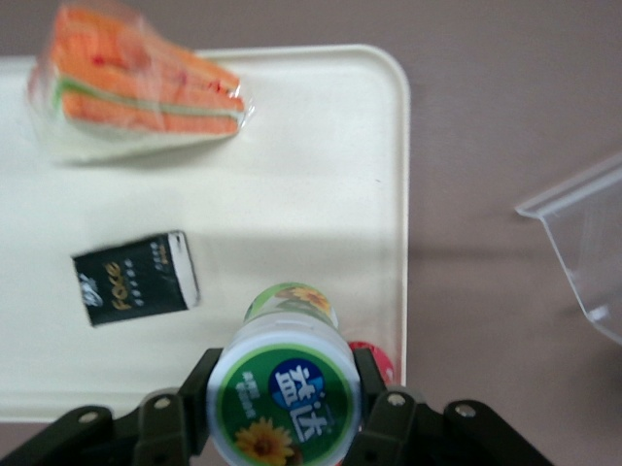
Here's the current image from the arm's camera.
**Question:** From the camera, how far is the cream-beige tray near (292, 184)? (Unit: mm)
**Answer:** 264 mm.

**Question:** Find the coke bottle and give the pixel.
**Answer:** Coke bottle not visible.

